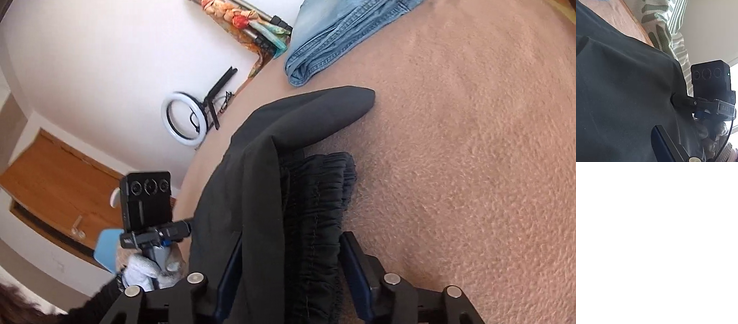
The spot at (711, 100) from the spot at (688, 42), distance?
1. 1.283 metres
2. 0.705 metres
1
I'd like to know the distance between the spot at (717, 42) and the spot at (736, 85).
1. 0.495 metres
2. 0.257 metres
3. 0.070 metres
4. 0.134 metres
1
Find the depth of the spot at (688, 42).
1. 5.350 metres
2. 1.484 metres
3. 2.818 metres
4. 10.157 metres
2
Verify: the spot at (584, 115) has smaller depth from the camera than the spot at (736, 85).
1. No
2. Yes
2
